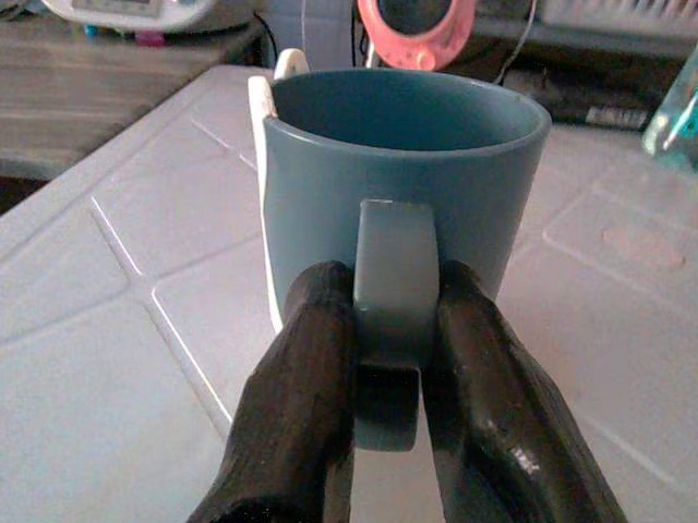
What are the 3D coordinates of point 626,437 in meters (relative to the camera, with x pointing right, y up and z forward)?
(0.101, -0.066, 0.158)

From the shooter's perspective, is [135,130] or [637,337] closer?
[637,337]

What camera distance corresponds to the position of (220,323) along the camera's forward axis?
184mm

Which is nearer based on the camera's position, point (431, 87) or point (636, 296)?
point (431, 87)

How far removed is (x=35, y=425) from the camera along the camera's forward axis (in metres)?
0.139

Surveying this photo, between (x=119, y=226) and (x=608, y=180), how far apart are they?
0.362m

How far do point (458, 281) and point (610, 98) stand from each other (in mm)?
496

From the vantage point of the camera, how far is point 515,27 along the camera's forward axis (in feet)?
1.697

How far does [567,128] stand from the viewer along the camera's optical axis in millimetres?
464

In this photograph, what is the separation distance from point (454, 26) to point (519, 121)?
413mm

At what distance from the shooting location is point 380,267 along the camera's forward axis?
7.8cm

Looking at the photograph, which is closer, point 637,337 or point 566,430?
point 566,430

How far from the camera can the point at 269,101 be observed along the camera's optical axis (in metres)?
0.111

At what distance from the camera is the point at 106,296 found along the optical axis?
191mm

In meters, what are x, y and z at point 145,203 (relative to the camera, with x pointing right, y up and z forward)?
(-0.121, 0.031, 0.264)

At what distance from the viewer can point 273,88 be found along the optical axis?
132 millimetres

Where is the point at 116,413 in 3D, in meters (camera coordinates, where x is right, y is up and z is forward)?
(-0.077, -0.053, 0.145)

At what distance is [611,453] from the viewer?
0.152 meters

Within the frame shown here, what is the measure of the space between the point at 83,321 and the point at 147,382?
46 mm

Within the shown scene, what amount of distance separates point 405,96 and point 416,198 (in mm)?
87

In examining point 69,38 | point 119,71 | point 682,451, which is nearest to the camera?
point 682,451

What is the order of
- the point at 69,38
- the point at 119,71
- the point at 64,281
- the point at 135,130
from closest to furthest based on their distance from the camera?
the point at 64,281
the point at 135,130
the point at 119,71
the point at 69,38

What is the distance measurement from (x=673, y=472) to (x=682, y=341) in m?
0.078
